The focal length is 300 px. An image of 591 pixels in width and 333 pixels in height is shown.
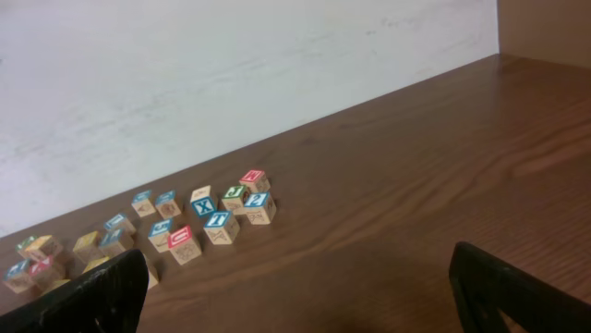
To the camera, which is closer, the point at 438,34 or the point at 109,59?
the point at 109,59

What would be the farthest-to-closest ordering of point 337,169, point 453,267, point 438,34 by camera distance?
point 438,34
point 337,169
point 453,267

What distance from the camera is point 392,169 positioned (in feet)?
1.316

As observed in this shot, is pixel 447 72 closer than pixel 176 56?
No

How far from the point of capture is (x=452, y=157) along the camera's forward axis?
38.2cm

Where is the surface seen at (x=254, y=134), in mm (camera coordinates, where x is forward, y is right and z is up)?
(615, -78, 62)

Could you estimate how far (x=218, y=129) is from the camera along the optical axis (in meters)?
0.597

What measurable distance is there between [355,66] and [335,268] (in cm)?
42.5

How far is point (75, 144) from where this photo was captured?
22.00 inches

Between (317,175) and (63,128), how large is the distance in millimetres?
473

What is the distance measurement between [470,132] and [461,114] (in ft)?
0.196

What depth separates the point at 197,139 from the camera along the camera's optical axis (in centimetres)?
59.7

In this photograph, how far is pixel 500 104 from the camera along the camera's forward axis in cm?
45.3

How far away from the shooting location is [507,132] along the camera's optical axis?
38.9 cm

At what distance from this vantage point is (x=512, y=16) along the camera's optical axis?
0.563m

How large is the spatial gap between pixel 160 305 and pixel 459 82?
0.602 m

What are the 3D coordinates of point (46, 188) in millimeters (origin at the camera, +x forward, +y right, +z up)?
(586, -486, -46)

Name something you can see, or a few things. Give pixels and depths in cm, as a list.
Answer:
- white wall (231, 75): 55.5 cm
